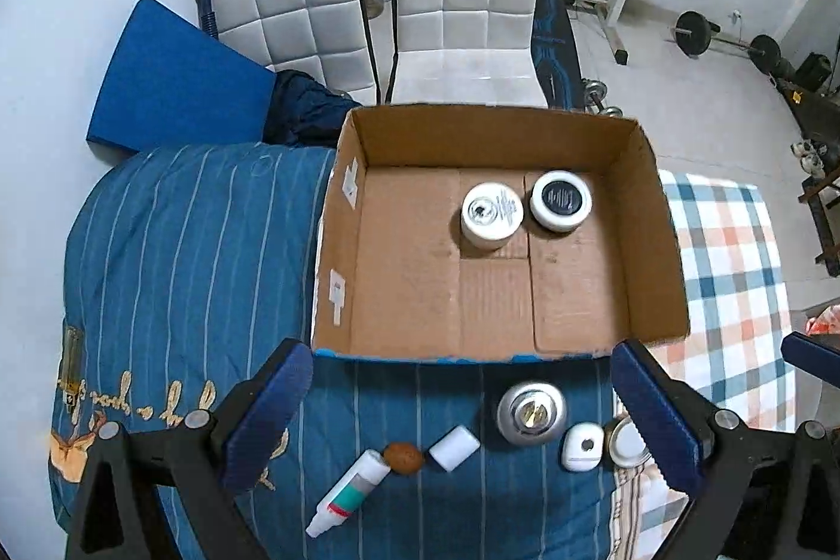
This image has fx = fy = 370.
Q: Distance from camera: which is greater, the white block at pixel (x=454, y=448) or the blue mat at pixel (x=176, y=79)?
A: It's the blue mat.
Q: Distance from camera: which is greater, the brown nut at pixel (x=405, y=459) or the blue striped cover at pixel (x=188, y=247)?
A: It's the blue striped cover.
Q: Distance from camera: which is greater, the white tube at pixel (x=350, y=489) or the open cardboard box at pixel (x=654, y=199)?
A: It's the open cardboard box.
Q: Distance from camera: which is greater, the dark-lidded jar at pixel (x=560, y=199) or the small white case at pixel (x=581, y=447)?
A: It's the dark-lidded jar.
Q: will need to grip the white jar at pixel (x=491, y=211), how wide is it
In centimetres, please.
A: Best guess: 8 cm.
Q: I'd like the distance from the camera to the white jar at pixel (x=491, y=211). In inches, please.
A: Somewhere near 16 in.
